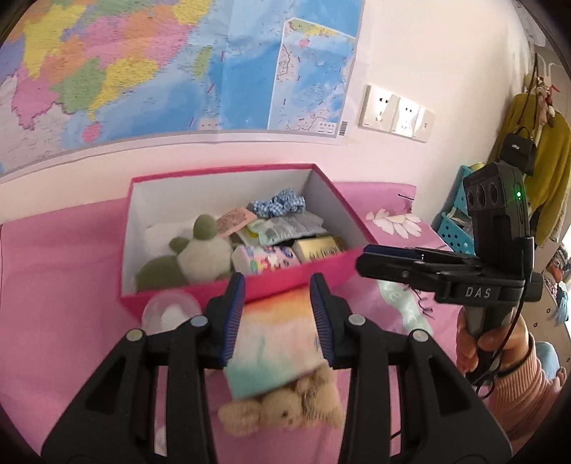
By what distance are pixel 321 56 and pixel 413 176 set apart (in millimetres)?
417

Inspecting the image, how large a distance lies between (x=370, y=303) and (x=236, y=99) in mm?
345

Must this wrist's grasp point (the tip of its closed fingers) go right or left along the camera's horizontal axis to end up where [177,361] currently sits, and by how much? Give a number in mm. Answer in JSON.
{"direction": "left", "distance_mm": 31}

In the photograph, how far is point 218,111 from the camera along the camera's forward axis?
0.270 meters

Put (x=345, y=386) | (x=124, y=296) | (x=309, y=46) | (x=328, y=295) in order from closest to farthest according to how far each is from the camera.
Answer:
(x=328, y=295)
(x=124, y=296)
(x=345, y=386)
(x=309, y=46)

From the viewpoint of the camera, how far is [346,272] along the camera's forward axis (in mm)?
267

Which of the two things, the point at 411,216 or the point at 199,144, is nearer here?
the point at 199,144

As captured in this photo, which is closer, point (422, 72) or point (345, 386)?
point (345, 386)

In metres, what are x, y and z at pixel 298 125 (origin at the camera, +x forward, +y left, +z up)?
(0.327, -0.035, 0.160)

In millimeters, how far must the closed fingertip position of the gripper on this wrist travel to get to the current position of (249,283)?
62

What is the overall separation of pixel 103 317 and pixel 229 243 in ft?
0.655

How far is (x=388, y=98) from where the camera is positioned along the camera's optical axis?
330 millimetres

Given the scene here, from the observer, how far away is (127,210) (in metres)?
0.211

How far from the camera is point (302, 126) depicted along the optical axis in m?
0.330

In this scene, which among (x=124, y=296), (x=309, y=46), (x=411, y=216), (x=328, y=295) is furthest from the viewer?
(x=411, y=216)

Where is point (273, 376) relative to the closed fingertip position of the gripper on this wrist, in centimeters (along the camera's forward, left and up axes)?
(2.0, 0.2, -9.1)

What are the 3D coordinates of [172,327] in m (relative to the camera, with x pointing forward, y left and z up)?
(0.119, 0.067, -0.066)

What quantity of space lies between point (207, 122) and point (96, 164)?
186mm

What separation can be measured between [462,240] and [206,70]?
93.0cm

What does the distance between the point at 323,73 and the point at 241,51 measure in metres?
0.131

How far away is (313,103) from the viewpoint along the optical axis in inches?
12.15

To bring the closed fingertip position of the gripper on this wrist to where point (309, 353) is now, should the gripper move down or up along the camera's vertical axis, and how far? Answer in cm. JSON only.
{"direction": "down", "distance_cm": 8.0}

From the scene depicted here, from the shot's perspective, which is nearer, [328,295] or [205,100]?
[328,295]

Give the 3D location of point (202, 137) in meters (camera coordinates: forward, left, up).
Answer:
(0.287, 0.107, 0.126)

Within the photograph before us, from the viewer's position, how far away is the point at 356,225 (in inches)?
10.71

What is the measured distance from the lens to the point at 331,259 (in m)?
0.216

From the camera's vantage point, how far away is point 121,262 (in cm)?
16.7
